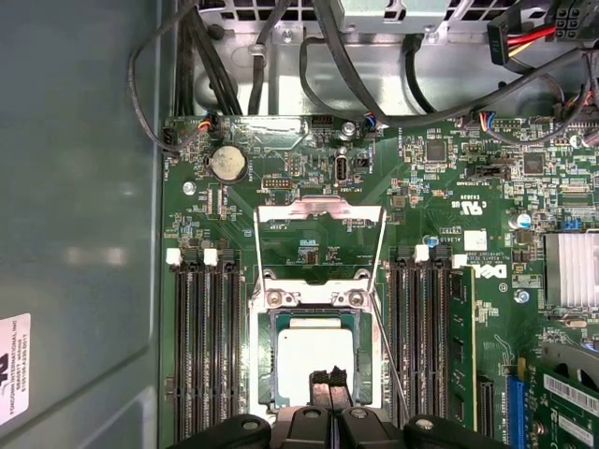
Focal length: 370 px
3D distance between pixel x=548, y=125 and the cpu near x=305, y=355 (cm): 19.8
estimated depth of pixel x=298, y=212 (cm): 17.2
the cpu near x=305, y=355 depth (cm): 20.6
Distance (pixel x=221, y=262, pixel x=192, y=387) (cm): 7.5
camera range to pixel x=221, y=262 (cm): 20.6
